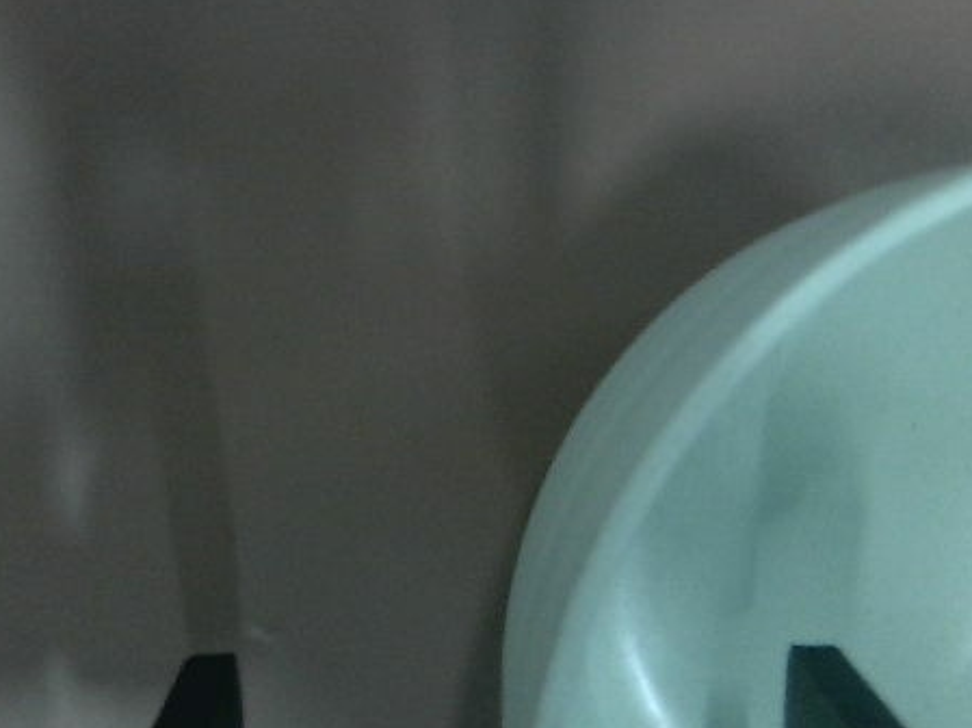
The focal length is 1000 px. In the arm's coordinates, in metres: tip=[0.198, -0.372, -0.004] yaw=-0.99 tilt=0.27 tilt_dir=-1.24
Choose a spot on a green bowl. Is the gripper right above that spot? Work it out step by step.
Green bowl: at (849, 449)
Going straight down, the gripper lands at: (500, 671)
Error right in the picture ~ 0.058 m
Error up in the picture ~ 0.034 m
Picture right, in the arm's axes = (cos(yaw), sin(yaw)) = (cos(-0.99), sin(-0.99)) = (0.549, -0.836)
Picture up, in the arm's axes = (-sin(yaw), cos(yaw)) = (0.836, 0.549)
Move = error right * picture right + error up * picture up = 0.058 * (0.549, -0.836) + 0.034 * (0.836, 0.549) = (0.060, -0.030) m
Target = tip + move = (0.198, -0.372) + (0.060, -0.030) = (0.258, -0.402) m
Distance to move = sqrt(0.060**2 + (-0.030)**2) = 0.067 m
Lined up (within 0.02 m)? 0.067 >= 0.02, so no
